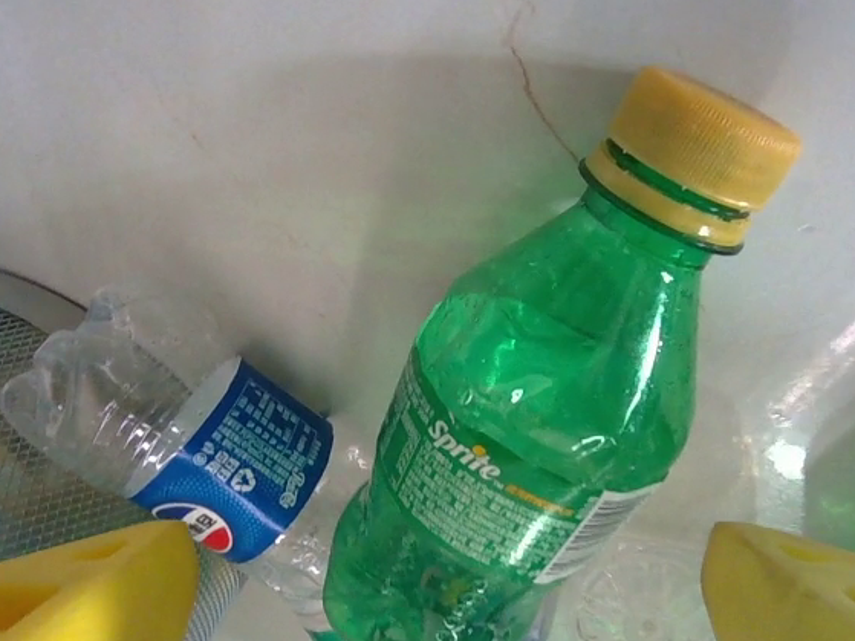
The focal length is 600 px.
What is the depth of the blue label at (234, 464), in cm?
18.3
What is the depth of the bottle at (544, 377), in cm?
11.4
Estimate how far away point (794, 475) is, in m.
0.157
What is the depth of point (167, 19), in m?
0.144
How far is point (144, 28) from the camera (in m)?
0.148
